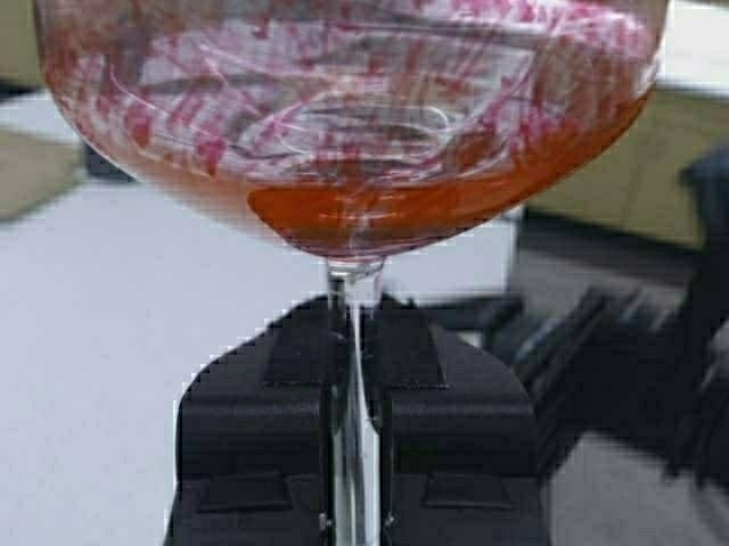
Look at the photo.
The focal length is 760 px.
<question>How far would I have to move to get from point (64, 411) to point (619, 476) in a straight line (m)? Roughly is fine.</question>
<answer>About 1.7 m.</answer>
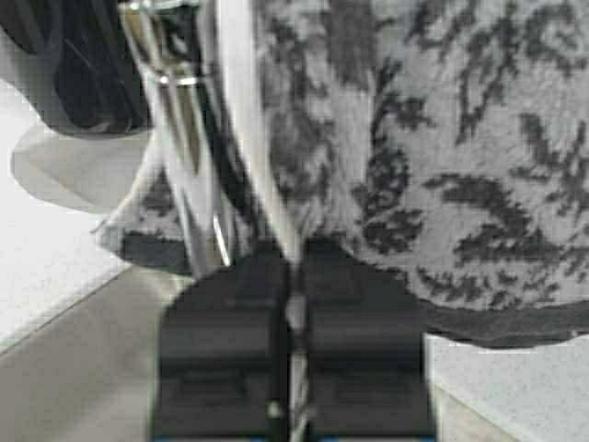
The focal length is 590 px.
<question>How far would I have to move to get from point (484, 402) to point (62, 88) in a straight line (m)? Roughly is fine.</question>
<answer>About 0.3 m.</answer>
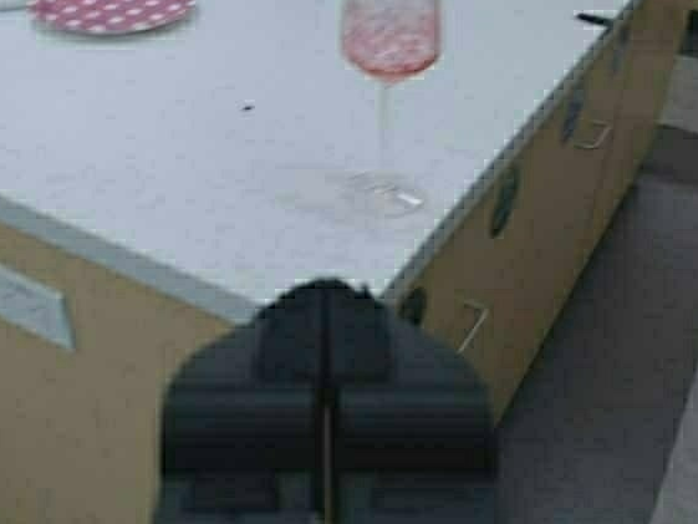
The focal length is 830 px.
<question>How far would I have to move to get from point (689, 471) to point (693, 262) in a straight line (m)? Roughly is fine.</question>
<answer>About 0.7 m.</answer>
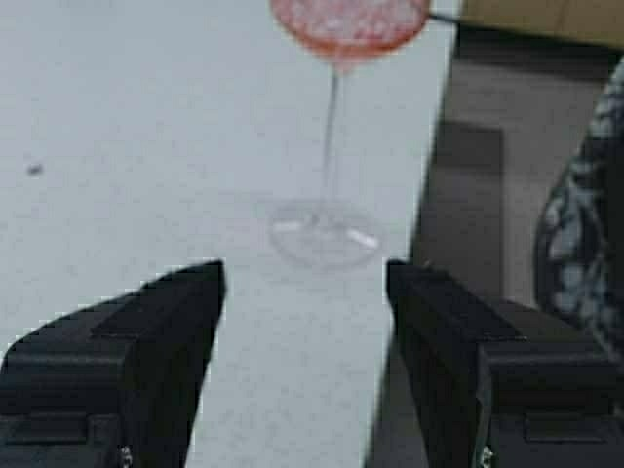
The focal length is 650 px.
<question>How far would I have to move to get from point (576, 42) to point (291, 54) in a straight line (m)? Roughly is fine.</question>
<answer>About 2.9 m.</answer>
